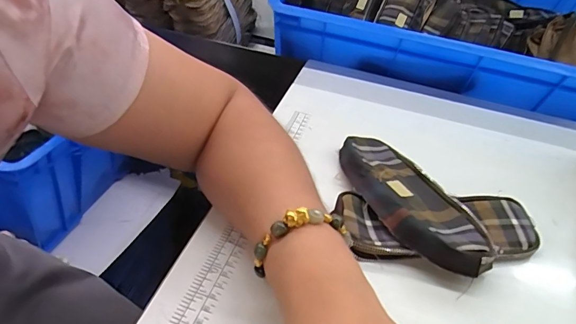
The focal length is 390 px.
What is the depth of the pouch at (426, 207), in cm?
36.4
